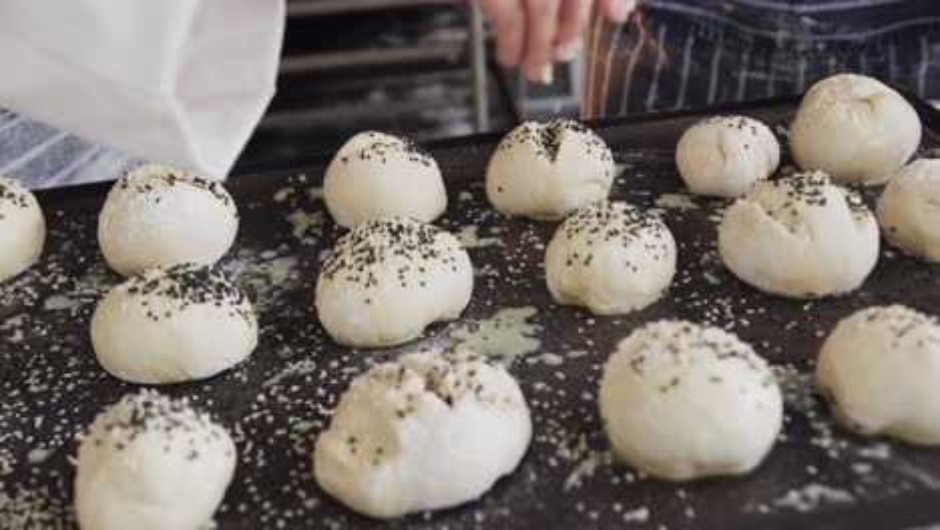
The poppy seed topped roll @ (x=689, y=402) is roughly 0.075 metres across.
A ruler laid along the dough ball @ (x=422, y=434) would read about 0.090 metres.
The poppy seed topped roll @ (x=689, y=402) and the dough ball @ (x=422, y=434) are 0.109 metres apart.
The camera depth at the poppy seed topped roll @ (x=689, y=402) is 0.707 metres.
